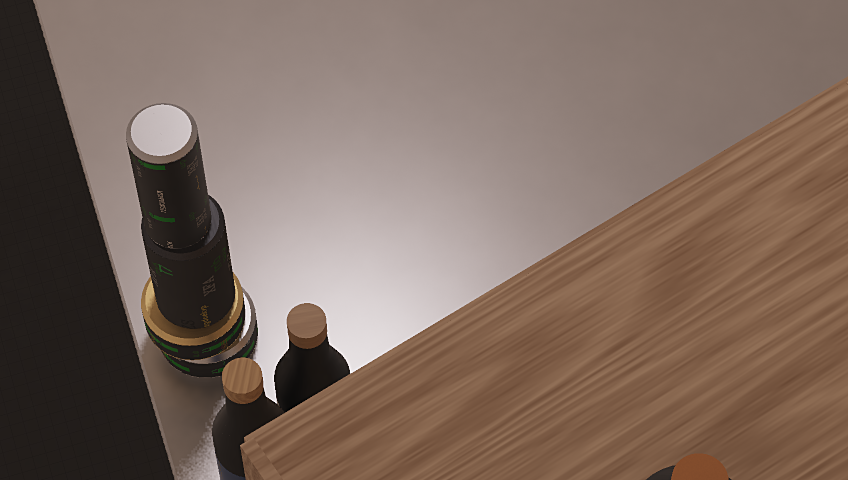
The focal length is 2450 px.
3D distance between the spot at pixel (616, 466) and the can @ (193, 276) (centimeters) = 54
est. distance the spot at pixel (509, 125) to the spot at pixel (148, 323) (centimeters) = 39
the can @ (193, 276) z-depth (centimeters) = 194
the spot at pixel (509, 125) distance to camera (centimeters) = 220
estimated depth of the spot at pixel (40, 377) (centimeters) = 300
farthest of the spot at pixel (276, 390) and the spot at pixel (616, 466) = spot at pixel (276, 390)
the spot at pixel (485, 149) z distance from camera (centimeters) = 219
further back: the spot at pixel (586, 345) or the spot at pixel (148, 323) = spot at pixel (148, 323)
